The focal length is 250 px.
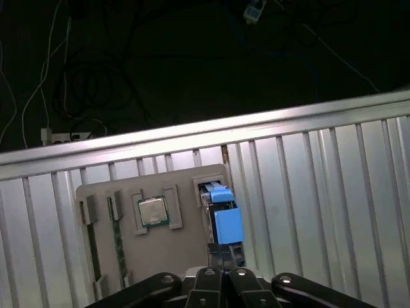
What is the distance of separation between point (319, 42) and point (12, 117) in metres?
1.490

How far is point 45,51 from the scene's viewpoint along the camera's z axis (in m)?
1.171

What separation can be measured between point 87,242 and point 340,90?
49.89 inches

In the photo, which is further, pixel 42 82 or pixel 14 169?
pixel 42 82

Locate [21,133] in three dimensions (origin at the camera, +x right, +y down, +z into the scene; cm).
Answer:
(-85.4, -10.9, 116.6)

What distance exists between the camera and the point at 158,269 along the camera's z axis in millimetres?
345

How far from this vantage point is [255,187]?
358 mm

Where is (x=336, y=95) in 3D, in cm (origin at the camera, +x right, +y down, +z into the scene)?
(63.2, -29.5, 120.8)

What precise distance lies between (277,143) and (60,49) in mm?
1222

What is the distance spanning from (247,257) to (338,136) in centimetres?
21.6

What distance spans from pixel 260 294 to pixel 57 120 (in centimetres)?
130.4

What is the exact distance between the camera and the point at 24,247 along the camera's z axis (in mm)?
346

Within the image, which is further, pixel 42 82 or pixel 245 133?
pixel 42 82

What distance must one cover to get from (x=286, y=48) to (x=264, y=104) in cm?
28.5

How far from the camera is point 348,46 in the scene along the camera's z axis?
120.8cm

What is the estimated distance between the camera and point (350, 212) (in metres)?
0.364

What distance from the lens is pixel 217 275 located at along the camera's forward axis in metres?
0.111

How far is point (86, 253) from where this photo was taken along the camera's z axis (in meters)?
0.328

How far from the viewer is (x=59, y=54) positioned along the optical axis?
1171 mm

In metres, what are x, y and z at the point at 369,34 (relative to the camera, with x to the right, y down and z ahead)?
(0.795, -0.595, 1.212)
